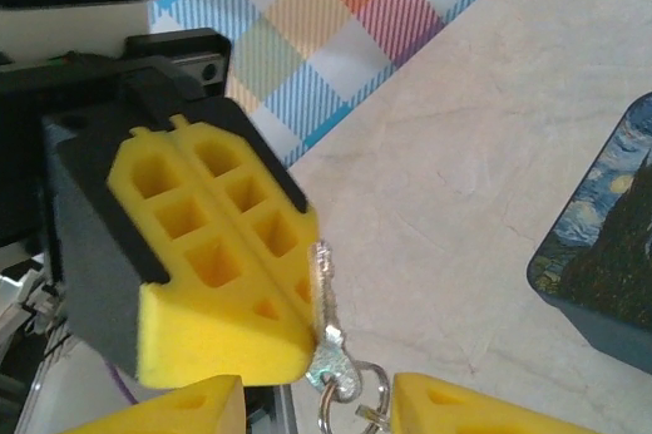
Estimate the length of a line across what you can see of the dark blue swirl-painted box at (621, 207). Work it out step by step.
Real size ≈ 12.4 cm
Opposite edges: (621, 121), (621, 359)
Size in pixels = 359 - 121 = 238 px
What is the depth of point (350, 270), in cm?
47.2
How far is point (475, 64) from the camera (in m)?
0.530
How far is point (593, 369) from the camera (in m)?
0.273
